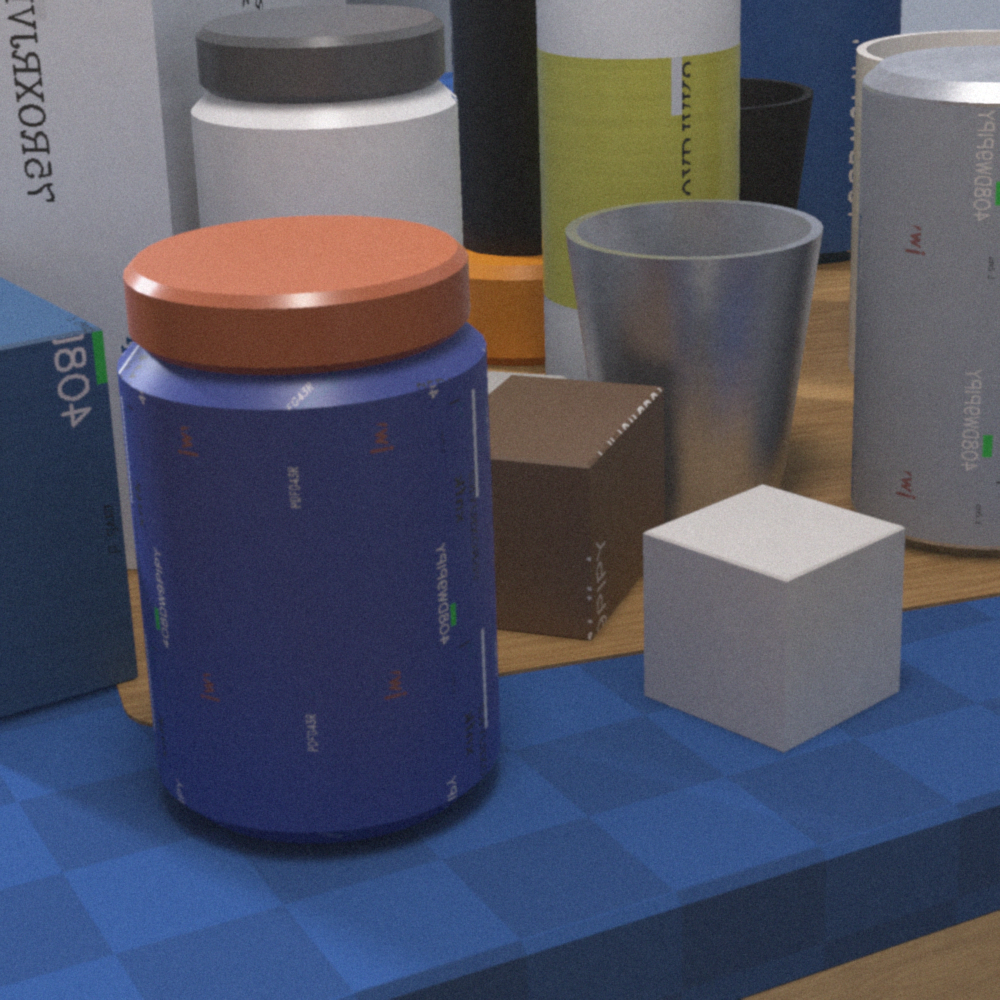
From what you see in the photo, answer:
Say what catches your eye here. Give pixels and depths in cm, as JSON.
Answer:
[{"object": "cube", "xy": [773, 614], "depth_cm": 43.9}, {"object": "box", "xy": [572, 499], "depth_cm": 49.0}]

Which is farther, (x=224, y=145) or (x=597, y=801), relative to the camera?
(x=224, y=145)

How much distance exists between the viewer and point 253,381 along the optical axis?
0.381 m

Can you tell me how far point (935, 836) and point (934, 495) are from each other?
13.5cm

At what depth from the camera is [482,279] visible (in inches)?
27.62

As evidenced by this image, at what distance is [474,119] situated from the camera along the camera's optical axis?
27.63 inches

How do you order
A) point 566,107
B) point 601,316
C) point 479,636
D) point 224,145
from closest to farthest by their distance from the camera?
point 479,636, point 224,145, point 601,316, point 566,107

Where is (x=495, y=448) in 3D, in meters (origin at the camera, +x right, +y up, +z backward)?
(-0.001, 0.012, -0.499)

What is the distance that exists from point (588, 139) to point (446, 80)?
68.2cm

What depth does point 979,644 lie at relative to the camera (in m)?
0.496

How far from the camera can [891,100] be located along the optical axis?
1.686 ft

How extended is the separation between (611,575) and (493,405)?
54 mm

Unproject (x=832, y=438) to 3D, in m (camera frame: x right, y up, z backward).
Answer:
(0.100, 0.019, -0.634)

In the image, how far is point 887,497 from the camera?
0.547 metres

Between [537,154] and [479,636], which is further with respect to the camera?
[537,154]

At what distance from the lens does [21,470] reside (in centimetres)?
45.9

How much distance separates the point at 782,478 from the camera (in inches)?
22.79

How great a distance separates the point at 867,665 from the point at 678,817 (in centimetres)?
6.5
